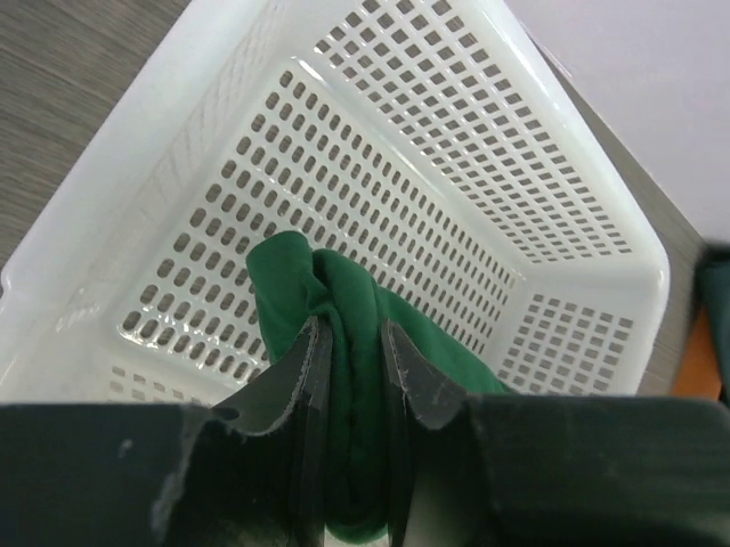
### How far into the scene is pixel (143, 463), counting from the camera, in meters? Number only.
0.03

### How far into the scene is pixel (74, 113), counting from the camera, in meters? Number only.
0.21

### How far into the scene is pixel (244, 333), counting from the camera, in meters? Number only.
0.27

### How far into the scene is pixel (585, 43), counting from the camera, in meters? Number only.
0.35

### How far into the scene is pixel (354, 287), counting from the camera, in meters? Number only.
0.15

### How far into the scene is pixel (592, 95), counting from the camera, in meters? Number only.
0.41

